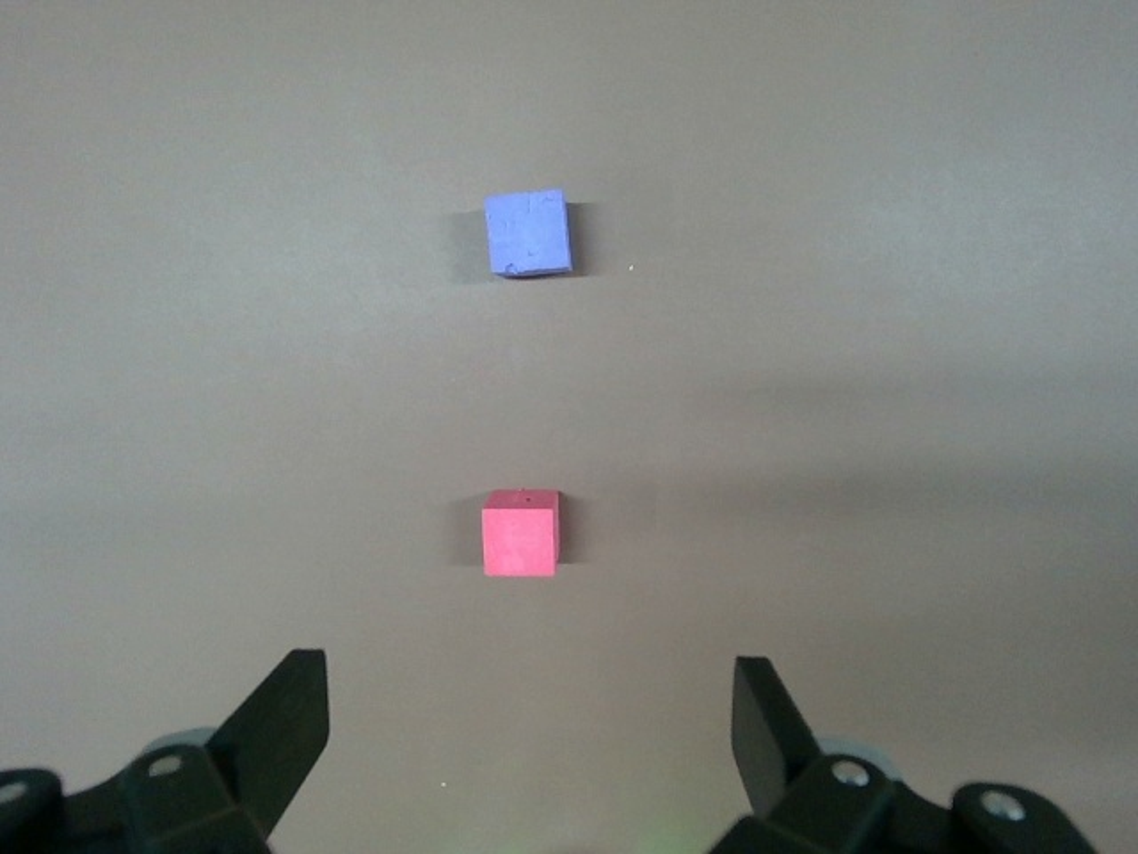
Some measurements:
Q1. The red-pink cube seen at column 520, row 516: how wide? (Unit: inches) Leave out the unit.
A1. 2.5

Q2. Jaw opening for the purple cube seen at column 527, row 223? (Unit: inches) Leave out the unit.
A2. 2.4

